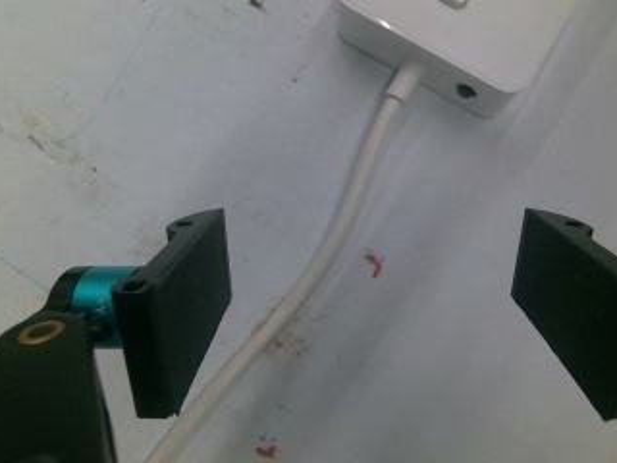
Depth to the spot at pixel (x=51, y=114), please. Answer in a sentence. Seen from the camera, the spot at pixel (x=51, y=114) lies at a depth of 21.1 centimeters.
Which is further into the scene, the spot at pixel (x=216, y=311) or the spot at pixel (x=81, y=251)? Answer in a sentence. As for the spot at pixel (x=216, y=311) and the spot at pixel (x=81, y=251), the farther away is the spot at pixel (x=81, y=251).
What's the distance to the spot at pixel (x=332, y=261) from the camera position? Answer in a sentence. Relative to the camera, the spot at pixel (x=332, y=261) sits at a depth of 18.8 centimeters.
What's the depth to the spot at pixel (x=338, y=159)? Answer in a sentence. Seen from the camera, the spot at pixel (x=338, y=159) lies at a depth of 19.2 centimeters.
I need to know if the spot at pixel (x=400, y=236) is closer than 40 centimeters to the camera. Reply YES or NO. YES.
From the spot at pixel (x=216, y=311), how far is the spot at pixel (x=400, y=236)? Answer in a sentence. The actual distance between the spot at pixel (x=216, y=311) and the spot at pixel (x=400, y=236) is close to 10.4 centimeters.
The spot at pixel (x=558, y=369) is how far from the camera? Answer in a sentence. The z-distance from the camera to the spot at pixel (x=558, y=369) is 17.5 centimeters.
